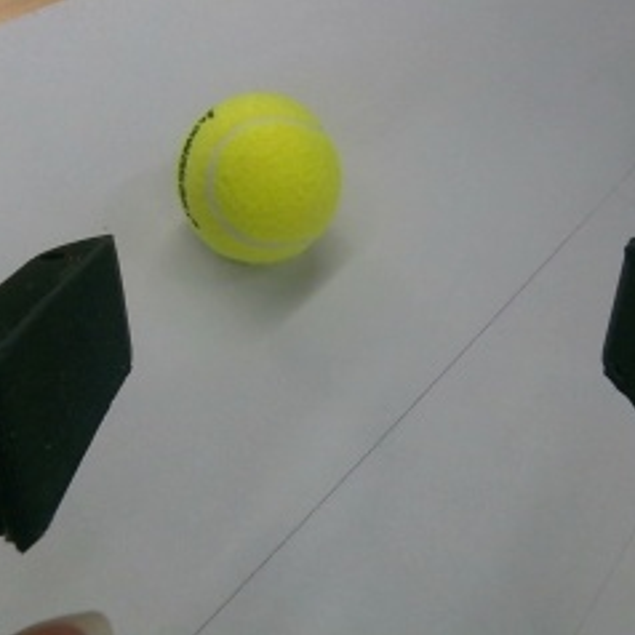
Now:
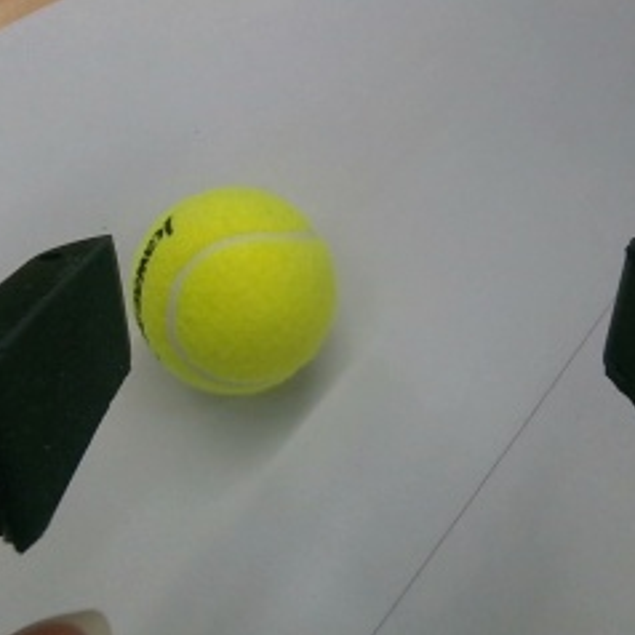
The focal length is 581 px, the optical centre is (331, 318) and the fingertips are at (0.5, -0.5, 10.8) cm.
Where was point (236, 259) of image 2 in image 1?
[264, 132]
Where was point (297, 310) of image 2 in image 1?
[309, 179]
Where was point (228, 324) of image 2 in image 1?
[255, 182]
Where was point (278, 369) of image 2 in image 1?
[294, 231]
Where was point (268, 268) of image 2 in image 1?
[288, 142]
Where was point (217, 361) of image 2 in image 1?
[245, 215]
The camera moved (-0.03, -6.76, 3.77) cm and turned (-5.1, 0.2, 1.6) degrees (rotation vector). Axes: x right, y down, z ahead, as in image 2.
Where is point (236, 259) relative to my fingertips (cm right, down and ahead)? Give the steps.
Match in image 1: (264, 132)
Lens distortion: small
Corrected for the turn = (264, 132) rotated by (5.1, -0.2, -1.6) degrees = (254, 75)
Disparity in y = 75 - 259 = -184 px
Pixels from centre = 75 - 318 = -243 px
Depth = (focal length * move down - pixels from centre * move ahead) / disparity = (581 * (-6.76) - (-243) * 3.77) / (-184) = (-3927.56 - (-916.11)) / (-184) = -3011.45 / (-184) = 16.4 cm
Right of the camera = (x - centre x) * depth / focal length = (236 - 331) * 16.4 / 581 = -2.7 cm
Down from the camera = (y - centre y) * depth / focal length = (259 - 318) * 16.4 / 581 = -1.7 cm
From the fingertips = (right, down, depth) - fingertips = (-2.7, -1.7, 16.4) - (0.5, -0.5, 10.8) = (-3.2, -1.2, 5.6) cm
Is that point where the fingertips would close? no
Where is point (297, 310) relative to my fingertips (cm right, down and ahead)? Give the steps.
Match in image 1: (309, 179)
Lens distortion: small
Corrected for the turn = (309, 179) rotated by (5.1, -0.2, -1.6) degrees = (302, 124)
Disparity in y = 124 - 310 = -186 px
Pixels from centre = 124 - 318 = -194 px
Depth = (focal length * move down - pixels from centre * move ahead) / disparity = (581 * (-6.76) - (-194) * 3.77) / (-186) = (-3927.56 - (-731.38)) / (-186) = -3196.18 / (-186) = 17.2 cm
Right of the camera = (x - centre x) * depth / focal length = (297 - 331) * 17.2 / 581 = -1.0 cm
Down from the camera = (y - centre y) * depth / focal length = (310 - 318) * 17.2 / 581 = -0.2 cm
From the fingertips = (right, down, depth) - fingertips = (-1.0, -0.2, 17.2) - (0.5, -0.5, 10.8) = (-1.5, 0.3, 6.4) cm
Is that point where the fingertips would close? no
